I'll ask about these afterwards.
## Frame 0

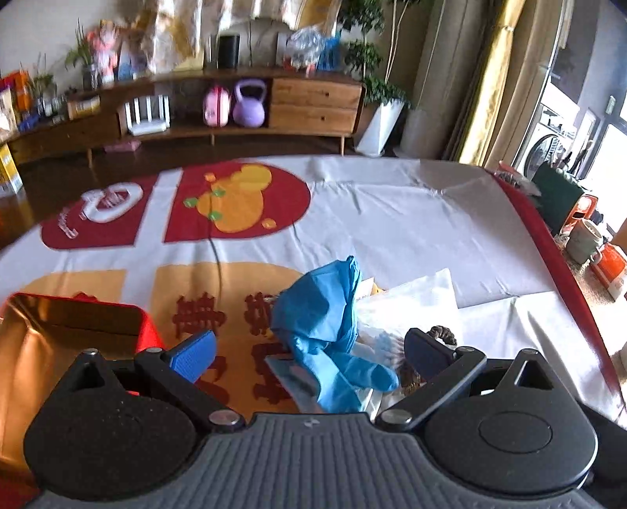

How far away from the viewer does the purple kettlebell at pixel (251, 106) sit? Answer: about 4.5 ft
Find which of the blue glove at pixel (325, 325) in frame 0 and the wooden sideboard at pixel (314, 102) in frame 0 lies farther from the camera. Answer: the wooden sideboard
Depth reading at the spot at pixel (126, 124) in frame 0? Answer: about 4.2 ft
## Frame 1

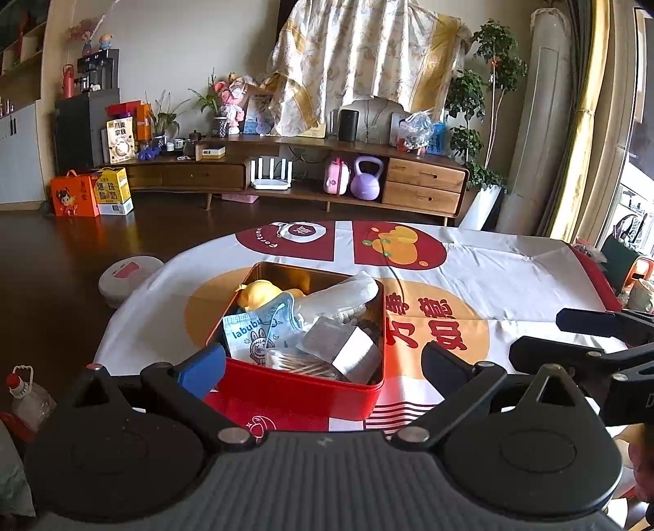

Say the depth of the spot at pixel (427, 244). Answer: about 2.2 ft
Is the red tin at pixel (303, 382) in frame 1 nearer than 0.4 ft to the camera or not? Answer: no
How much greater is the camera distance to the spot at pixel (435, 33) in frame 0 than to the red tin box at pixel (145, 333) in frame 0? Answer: about 3.4 ft
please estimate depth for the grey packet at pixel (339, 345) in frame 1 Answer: about 1.0 ft
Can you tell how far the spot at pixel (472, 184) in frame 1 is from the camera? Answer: about 5.5 ft
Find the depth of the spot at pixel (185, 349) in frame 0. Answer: about 0.3 ft
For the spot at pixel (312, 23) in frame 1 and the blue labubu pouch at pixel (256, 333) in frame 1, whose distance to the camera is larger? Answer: the spot at pixel (312, 23) in frame 1
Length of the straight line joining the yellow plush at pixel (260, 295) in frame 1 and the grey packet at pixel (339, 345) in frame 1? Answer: about 0.4 ft
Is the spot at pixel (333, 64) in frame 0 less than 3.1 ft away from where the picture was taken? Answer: no
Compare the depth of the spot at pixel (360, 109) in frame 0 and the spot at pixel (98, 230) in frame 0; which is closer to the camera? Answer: the spot at pixel (98, 230) in frame 0
